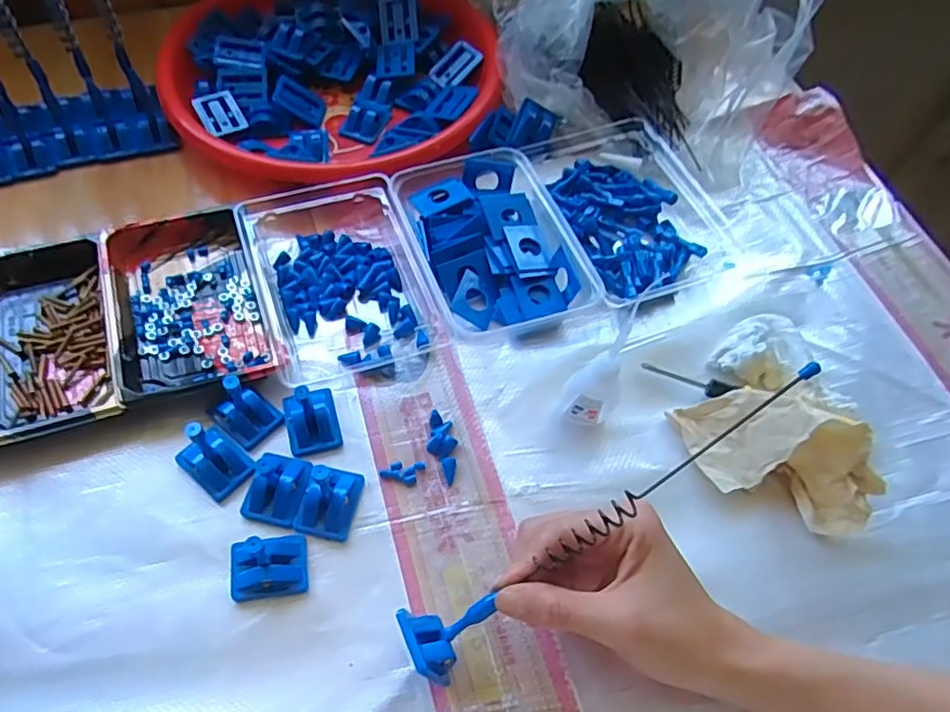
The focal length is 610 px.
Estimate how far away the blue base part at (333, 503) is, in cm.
37.7
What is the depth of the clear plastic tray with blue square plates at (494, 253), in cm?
46.0
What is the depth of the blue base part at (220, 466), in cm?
37.6
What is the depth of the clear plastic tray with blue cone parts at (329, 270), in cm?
45.4
